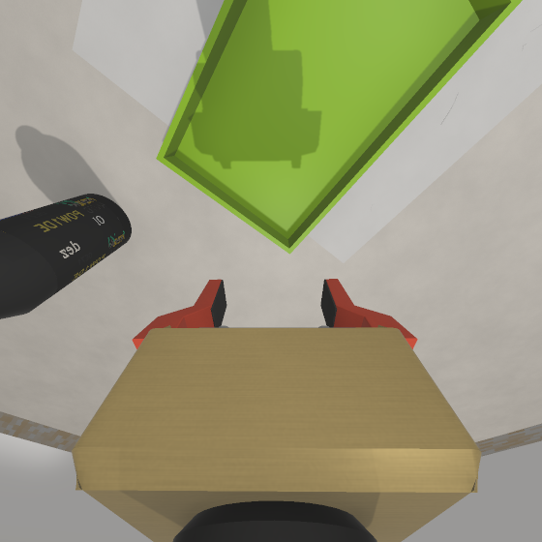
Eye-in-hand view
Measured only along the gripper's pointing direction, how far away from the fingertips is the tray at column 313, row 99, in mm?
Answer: Approximately 140 mm.
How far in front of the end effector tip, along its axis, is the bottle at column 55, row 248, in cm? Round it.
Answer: 5 cm or so.
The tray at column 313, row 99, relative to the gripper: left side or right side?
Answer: I'd say right.
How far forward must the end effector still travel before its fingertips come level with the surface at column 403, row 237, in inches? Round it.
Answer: Looks like 6 in.
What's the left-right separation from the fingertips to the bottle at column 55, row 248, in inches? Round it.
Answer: Close to 7 in left.
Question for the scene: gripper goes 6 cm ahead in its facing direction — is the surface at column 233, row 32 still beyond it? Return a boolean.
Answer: True
